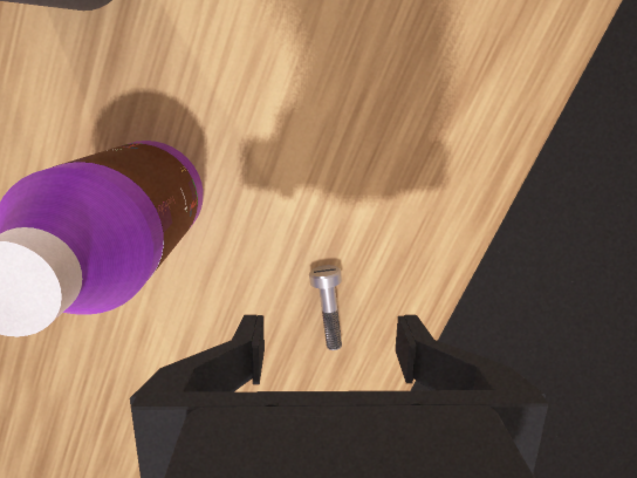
1. between the bolt at 326,285 and the bottle at 79,238 which is further from camera
Reply in plain English.
The bolt is deeper.
2. How far are point 130,347 and the bolt at 326,285 from each other? Reply in plain English.
Roughly 13.2cm in a straight line.
3. Please identify which of point 80,203 and point 491,176 is nearest the camera. Reply in plain English.
Point 80,203 is the nearer one.
4. What's the camera's distance to point 449,20? Reply in plain English.
Depth: 23.2cm.
5. How far back is point 20,362 relative to point 107,90, as seen by the camera? Reply in plain English.
Something like 4.9cm.
6. does point 130,347 exceed 58cm in distance from the camera
(Y/N)
N.
7. What's the z-distance of point 128,446 from the camera? Reply in plain English.
I'd say 30.9cm.
8. Can you measure point 80,203 to the bottle at 79,238? Reply in plain English.
~1.3cm
